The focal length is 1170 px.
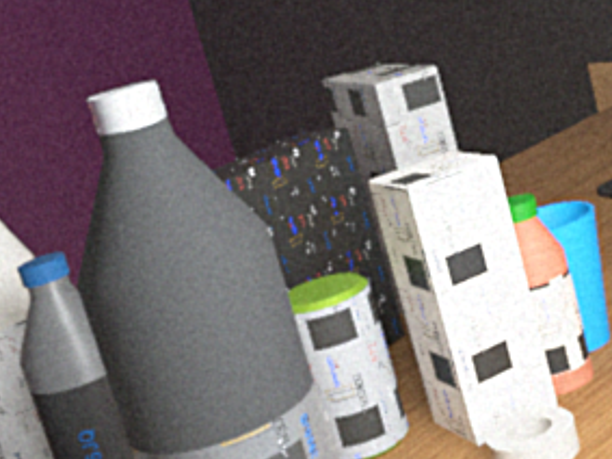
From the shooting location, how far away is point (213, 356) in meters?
0.525

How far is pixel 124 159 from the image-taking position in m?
0.532

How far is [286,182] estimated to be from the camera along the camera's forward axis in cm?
97.0

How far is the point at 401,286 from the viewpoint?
834 mm

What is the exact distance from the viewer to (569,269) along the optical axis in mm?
878

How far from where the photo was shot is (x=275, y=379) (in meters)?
0.541

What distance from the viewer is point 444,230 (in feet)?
2.549
